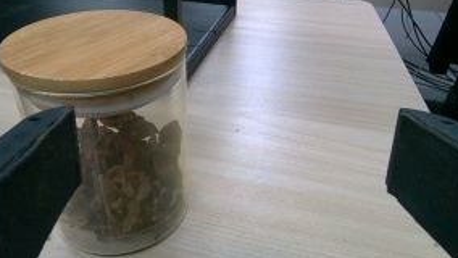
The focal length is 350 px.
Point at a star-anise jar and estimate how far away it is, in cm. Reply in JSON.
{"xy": [95, 60], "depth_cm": 11.4}
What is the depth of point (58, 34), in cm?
13.3
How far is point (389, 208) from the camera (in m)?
0.17
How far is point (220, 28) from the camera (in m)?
0.37
